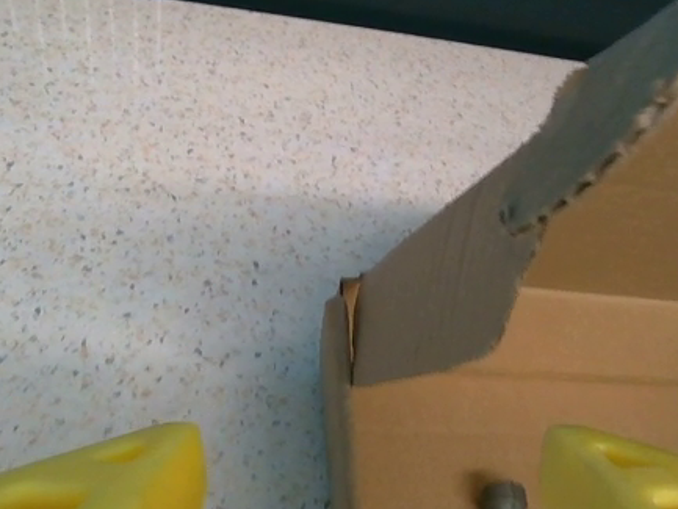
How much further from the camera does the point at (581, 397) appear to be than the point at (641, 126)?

22.8 centimeters

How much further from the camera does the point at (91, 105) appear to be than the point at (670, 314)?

8.5 centimeters

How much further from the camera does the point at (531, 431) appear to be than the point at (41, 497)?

20.1 centimeters

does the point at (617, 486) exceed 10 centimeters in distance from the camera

No

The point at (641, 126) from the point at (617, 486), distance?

4.1 centimeters

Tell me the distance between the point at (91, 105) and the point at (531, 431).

30.1 centimeters

